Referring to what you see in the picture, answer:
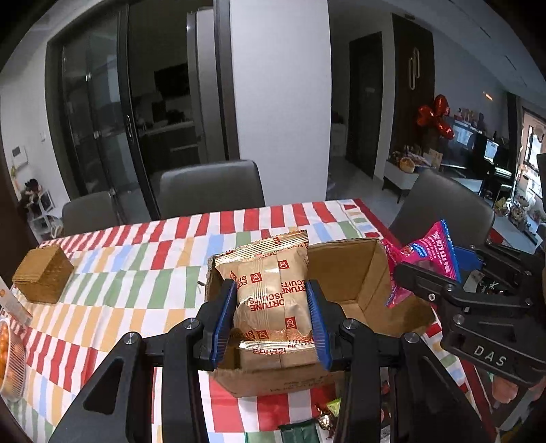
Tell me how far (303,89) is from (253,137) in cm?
44.2

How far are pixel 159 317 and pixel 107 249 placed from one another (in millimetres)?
348

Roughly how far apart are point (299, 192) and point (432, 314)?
1.379 metres

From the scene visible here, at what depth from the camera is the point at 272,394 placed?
8.73 inches

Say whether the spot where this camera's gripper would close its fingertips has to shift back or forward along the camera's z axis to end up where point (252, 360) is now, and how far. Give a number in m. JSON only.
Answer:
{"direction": "forward", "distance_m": 0.137}

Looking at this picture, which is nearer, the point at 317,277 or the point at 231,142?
the point at 317,277

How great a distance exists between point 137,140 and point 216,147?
0.598 m

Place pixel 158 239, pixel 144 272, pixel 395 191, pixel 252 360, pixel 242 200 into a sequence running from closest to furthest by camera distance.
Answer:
1. pixel 252 360
2. pixel 144 272
3. pixel 158 239
4. pixel 242 200
5. pixel 395 191

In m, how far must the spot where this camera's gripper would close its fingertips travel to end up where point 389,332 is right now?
0.234

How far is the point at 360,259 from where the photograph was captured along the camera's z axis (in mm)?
285

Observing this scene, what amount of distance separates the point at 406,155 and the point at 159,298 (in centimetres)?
255.9

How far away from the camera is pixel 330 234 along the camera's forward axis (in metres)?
0.520

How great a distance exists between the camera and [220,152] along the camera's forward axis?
1372mm

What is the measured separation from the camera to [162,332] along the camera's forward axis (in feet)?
1.025

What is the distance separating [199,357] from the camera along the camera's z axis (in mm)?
63

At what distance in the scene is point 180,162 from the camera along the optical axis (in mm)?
3068

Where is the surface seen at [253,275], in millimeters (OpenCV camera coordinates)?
(-10, 24, 112)

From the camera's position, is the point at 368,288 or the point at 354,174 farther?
the point at 354,174

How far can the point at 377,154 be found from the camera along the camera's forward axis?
2.409 meters

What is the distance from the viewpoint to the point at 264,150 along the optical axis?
1272mm

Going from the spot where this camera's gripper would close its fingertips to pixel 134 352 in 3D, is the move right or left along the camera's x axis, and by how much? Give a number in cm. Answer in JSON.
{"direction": "left", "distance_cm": 4.9}

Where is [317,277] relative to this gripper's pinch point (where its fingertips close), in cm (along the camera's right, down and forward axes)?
(6.8, 3.1, 16.6)

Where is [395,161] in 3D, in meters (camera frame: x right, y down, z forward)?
(1.430, -0.805, 2.007)

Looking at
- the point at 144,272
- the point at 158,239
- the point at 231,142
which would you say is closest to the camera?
the point at 144,272

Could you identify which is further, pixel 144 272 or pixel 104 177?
pixel 104 177

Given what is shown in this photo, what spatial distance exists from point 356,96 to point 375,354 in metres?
3.568

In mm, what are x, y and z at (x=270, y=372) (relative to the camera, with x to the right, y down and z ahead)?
(0, 113, 141)
